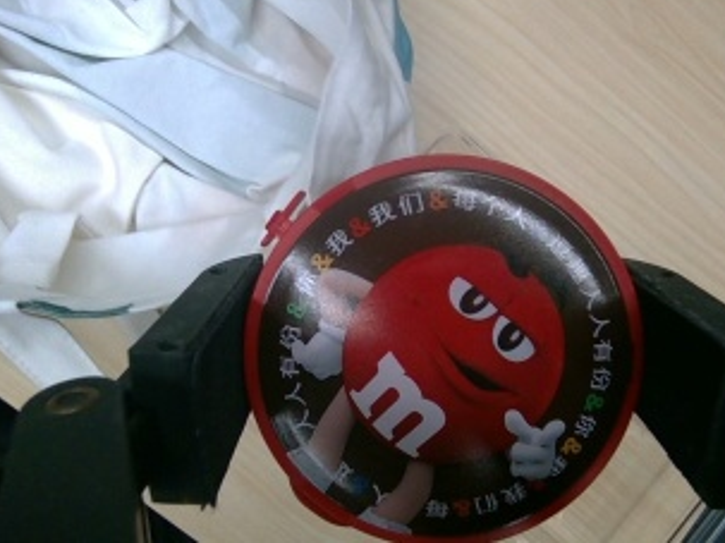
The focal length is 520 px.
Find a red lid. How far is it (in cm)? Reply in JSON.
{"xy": [446, 324], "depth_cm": 6.8}
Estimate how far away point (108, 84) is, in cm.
27.9
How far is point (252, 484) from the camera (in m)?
0.31
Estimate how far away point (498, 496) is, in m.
0.07
